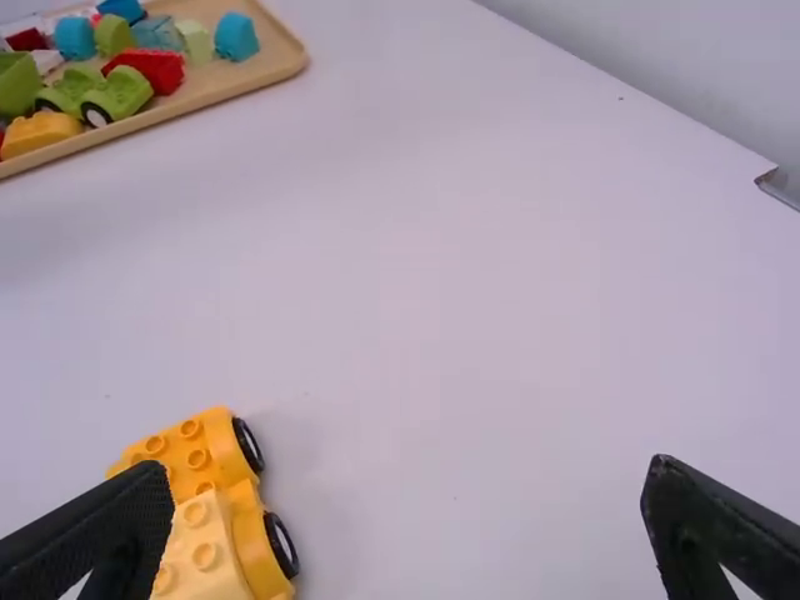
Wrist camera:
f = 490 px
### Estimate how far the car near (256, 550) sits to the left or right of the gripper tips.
5.4 centimeters to the left

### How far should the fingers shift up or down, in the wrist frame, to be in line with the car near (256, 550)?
8.5 centimeters down

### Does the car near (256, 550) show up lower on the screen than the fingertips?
yes

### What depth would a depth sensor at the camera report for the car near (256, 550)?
17.8 centimeters

